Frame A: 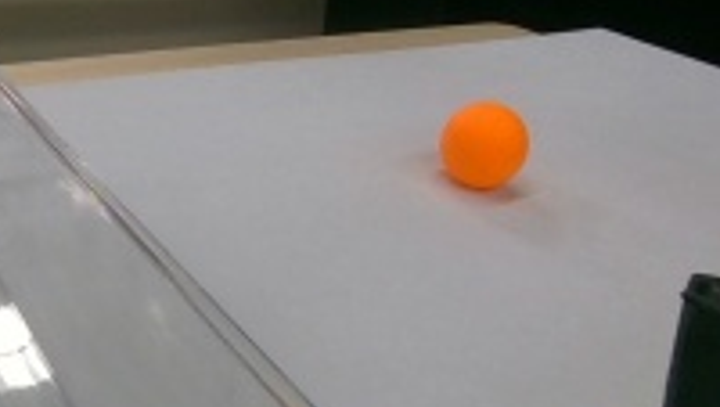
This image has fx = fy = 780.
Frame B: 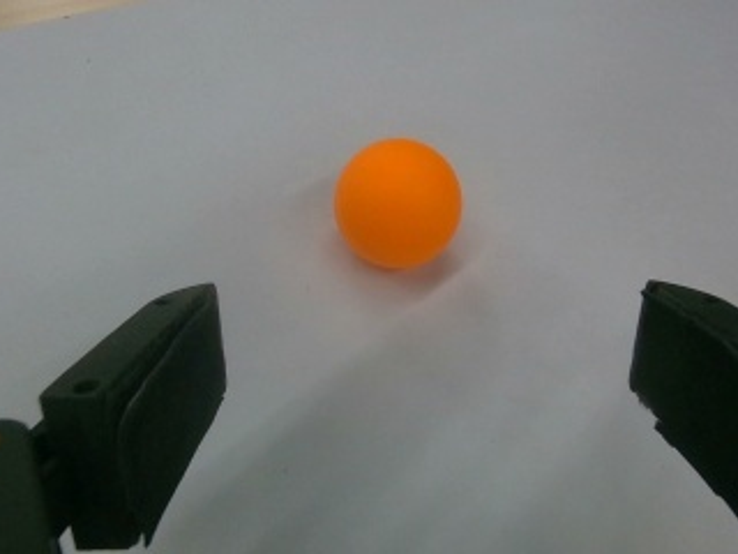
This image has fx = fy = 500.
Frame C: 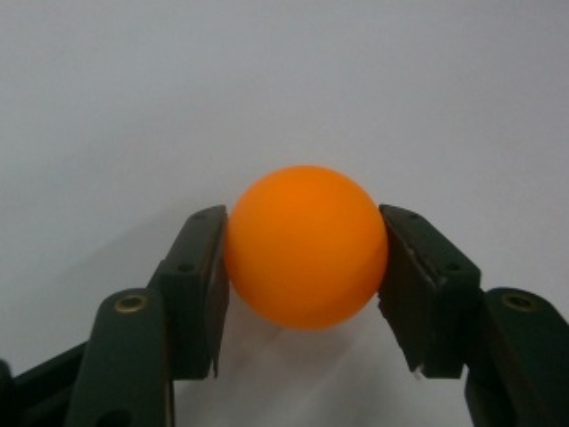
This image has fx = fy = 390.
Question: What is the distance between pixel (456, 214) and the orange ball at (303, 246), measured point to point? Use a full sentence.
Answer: Measured point to point, pixel (456, 214) and the orange ball at (303, 246) are 11.4 centimeters apart.

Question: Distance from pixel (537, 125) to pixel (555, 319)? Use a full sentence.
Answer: Measured in 3D, the distance from pixel (555, 319) to pixel (537, 125) is 18.4 centimeters.

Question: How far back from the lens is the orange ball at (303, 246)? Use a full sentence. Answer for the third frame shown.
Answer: From the lens, the orange ball at (303, 246) is about 6.9 centimeters away.

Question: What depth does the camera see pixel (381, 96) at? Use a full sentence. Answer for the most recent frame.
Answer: The z-distance from the camera to pixel (381, 96) is 19.3 centimeters.

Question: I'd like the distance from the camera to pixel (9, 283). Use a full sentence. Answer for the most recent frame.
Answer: The estimated depth of pixel (9, 283) from the camera is 10.6 centimeters.

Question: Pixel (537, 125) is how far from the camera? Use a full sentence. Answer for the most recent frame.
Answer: From where the picture was taken, pixel (537, 125) is about 21.0 centimeters away.

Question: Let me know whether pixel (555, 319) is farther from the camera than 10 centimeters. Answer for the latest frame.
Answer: no

